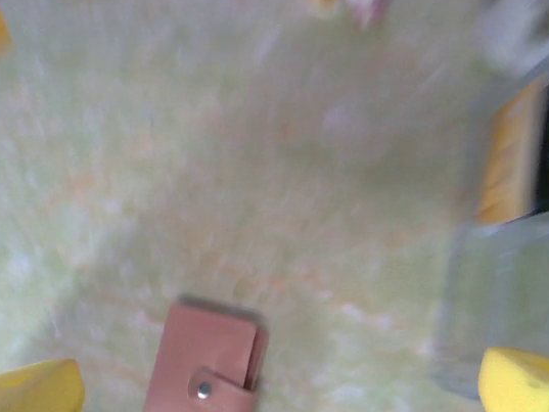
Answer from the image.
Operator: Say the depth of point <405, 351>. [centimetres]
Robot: 26.2
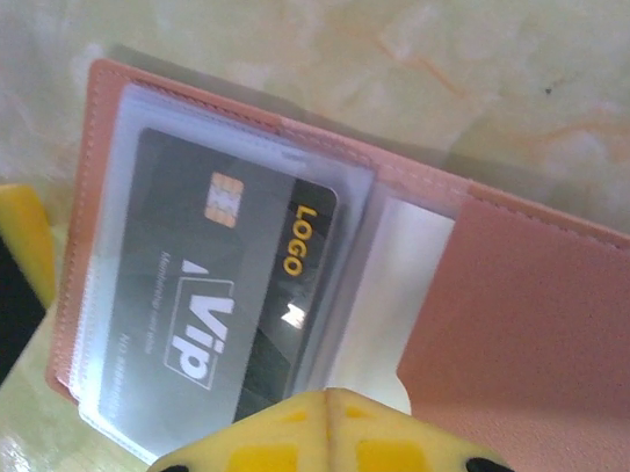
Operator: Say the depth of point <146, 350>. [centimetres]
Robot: 12.4
